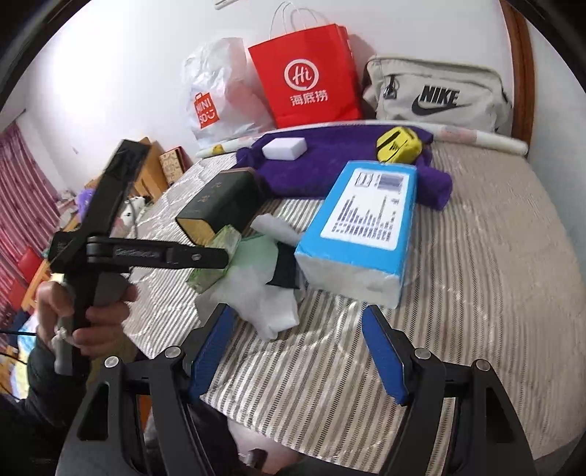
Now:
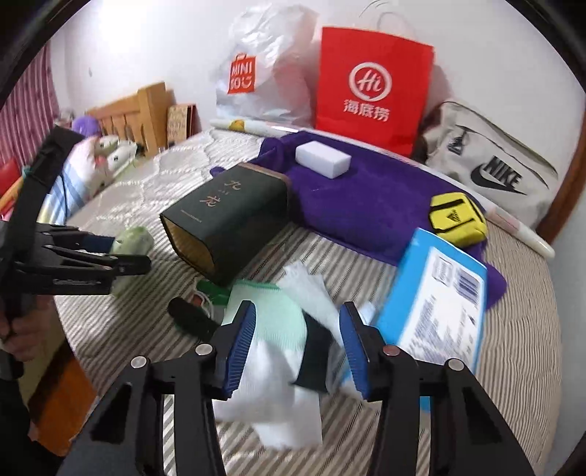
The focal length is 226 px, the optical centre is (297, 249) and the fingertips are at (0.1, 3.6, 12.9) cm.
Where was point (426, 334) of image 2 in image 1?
[348, 218]
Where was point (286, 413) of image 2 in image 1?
[270, 303]
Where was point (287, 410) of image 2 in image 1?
[271, 302]
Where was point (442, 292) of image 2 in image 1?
[363, 191]
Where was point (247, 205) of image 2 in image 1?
[228, 193]
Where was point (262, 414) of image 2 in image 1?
[253, 308]
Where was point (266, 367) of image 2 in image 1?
[253, 281]
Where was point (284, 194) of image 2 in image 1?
[252, 179]
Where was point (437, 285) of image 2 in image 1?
[358, 189]
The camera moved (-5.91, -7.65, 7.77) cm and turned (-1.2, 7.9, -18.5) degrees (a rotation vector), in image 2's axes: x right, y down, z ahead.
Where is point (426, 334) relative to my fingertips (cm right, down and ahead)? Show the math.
Same point in image 1: (348, 218)
Lens distortion: too large to triangulate
Estimated depth ≈ 12.3 cm
Right of the camera ≈ 8.4 cm
Down from the camera ≈ 5.6 cm
Offset = (right, down, depth) - fingertips = (8.4, 5.6, 12.3) - (0.1, 3.6, 12.9) = (8.3, 2.0, -0.6) cm
Would closing now pinch that exact spot? no
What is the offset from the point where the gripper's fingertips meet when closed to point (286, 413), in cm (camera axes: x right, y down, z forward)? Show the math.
Same point in image 1: (270, 303)
Lens distortion: too large to triangulate
Estimated depth ≈ 12.3 cm
Right of the camera ≈ -0.8 cm
Down from the camera ≈ 11.1 cm
Offset = (right, down, depth) - fingertips = (-0.8, 11.1, 12.3) - (0.1, 3.6, 12.9) = (-0.9, 7.5, -0.6) cm
Would closing now pinch that exact spot? no
